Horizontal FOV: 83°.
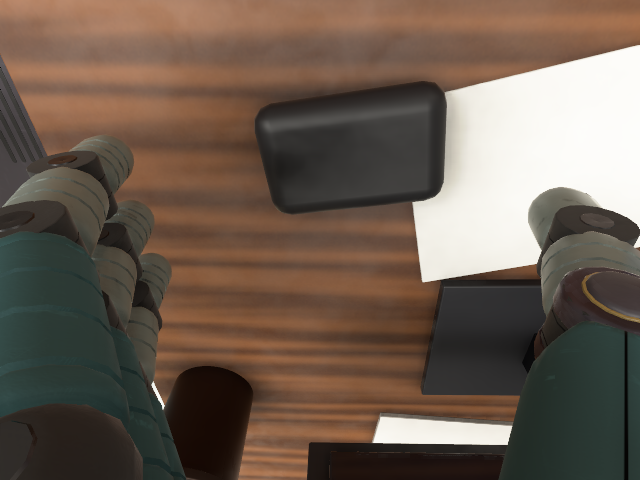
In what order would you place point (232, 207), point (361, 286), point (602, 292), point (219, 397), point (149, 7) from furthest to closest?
point (219, 397)
point (361, 286)
point (232, 207)
point (149, 7)
point (602, 292)

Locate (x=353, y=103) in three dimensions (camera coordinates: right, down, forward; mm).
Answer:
(23, -93, 246)

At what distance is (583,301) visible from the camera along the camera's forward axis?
115 millimetres

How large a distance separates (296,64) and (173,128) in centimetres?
11.1

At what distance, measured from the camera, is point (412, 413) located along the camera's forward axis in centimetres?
49.9

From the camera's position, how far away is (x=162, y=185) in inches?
12.55

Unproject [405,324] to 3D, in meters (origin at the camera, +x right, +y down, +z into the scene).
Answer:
(0.096, 0.094, 0.404)

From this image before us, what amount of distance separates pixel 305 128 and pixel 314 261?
0.146 m

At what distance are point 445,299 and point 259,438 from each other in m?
0.373

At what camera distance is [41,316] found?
0.235 ft

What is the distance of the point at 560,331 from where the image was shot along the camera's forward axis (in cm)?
12.3

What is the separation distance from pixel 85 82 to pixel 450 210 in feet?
1.018

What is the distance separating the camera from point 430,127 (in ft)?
0.812

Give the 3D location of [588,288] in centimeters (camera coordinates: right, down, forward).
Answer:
(8.7, 1.6, 11.8)

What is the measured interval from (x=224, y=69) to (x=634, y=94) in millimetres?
299

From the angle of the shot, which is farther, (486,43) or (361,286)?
(361,286)

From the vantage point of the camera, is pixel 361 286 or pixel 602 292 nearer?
pixel 602 292

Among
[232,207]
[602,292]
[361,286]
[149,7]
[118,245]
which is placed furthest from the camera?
[361,286]

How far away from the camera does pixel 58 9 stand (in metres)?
0.247

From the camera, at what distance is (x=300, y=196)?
282 millimetres

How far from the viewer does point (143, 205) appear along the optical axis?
0.204 meters

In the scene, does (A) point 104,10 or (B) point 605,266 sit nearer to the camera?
(B) point 605,266

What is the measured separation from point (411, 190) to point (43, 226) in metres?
0.229
